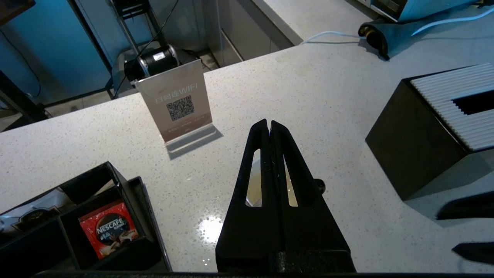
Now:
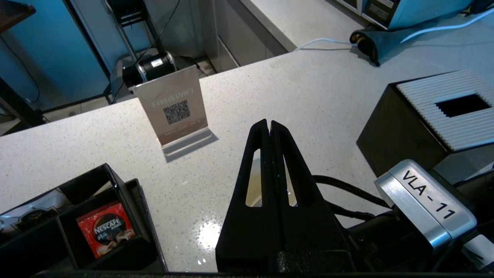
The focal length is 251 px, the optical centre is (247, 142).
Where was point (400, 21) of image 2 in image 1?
[411, 13]
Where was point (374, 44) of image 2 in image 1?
[384, 37]
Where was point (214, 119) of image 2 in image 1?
[218, 114]
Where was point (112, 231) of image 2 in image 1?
[115, 231]
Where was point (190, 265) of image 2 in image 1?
[195, 266]
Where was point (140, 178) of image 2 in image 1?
[143, 176]
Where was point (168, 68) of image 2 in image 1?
[170, 61]
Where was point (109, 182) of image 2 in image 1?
[111, 181]
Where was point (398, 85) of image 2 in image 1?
[412, 81]
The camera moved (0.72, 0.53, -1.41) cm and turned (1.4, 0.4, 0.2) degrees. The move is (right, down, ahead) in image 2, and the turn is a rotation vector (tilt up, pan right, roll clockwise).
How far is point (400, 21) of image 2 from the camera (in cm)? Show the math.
Match in image 1: (411, 13)
Lens distortion: small
Corrected for the turn = (411, 13) rotated by (-1.4, -0.4, -0.2) degrees = (406, 21)
Disparity in x = 406 - 400 = 6 px, too small to triangulate
Depth ≈ 65.3 cm
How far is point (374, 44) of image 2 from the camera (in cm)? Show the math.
Match in image 1: (384, 37)
Lens distortion: small
Corrected for the turn = (384, 37) rotated by (-1.4, -0.4, -0.2) degrees = (380, 44)
Disparity in x = 380 - 374 = 6 px, too small to triangulate
Depth ≈ 62.2 cm
